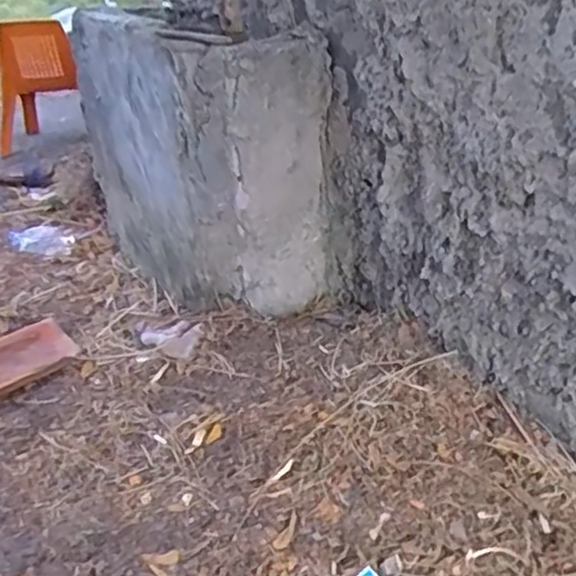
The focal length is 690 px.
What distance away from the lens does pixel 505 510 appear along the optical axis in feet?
3.37

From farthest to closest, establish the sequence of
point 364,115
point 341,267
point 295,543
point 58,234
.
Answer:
point 58,234, point 341,267, point 364,115, point 295,543

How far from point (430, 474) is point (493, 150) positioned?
0.53 m

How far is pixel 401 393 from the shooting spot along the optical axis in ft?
4.04

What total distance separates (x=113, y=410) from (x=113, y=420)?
0.03 metres

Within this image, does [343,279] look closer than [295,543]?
No

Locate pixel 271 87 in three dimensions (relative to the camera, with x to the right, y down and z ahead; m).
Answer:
(-0.029, -0.369, 1.286)

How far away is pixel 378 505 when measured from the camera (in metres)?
1.08

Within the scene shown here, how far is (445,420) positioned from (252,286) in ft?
1.61

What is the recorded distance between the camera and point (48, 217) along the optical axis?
209.9cm

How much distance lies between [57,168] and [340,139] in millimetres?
1346

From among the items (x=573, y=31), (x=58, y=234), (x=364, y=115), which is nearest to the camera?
(x=573, y=31)

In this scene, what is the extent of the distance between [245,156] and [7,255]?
95.7 centimetres

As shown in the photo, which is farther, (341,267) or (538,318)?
(341,267)

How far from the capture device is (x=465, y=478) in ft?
3.60

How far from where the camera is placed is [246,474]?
3.837ft

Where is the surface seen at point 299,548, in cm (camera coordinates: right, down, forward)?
(1.8, 39.7, 103.8)

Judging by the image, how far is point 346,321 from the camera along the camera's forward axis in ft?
4.57

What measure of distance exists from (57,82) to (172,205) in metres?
1.19

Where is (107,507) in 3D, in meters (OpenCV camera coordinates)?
(-0.302, 0.369, 1.165)

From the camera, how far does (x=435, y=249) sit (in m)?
1.23

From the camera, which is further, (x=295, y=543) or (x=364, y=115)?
(x=364, y=115)

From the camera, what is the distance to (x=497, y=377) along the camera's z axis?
3.929 feet
